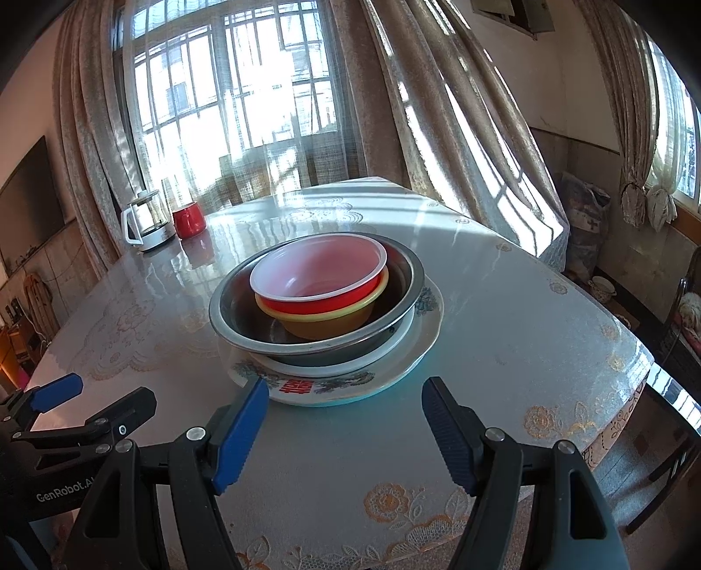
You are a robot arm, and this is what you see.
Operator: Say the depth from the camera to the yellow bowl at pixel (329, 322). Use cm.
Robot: roughly 18.5cm
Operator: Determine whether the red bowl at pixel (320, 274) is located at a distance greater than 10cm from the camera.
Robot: yep
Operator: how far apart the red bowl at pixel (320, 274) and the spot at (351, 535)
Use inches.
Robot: roughly 8.7in
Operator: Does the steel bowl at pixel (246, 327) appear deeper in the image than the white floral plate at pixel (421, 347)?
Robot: yep
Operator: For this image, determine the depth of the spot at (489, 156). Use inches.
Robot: roughly 35.9in
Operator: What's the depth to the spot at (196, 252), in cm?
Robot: roughly 52.3cm
